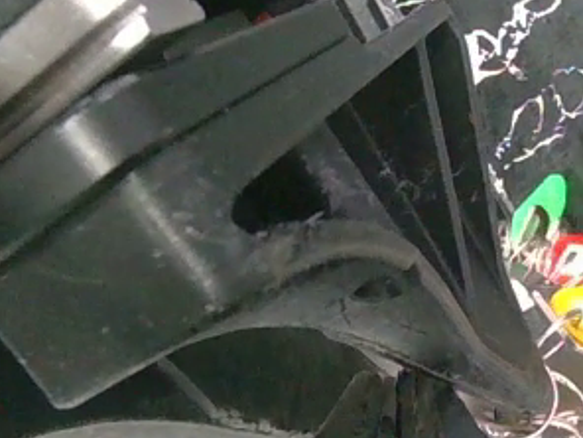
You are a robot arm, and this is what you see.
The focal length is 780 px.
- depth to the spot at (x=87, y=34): 0.073 m
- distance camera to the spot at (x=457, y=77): 0.145 m
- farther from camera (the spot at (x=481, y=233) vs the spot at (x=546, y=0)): the spot at (x=546, y=0)
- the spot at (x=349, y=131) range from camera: 0.128 m
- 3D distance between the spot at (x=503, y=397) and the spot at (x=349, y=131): 0.061 m
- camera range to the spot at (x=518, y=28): 0.337 m
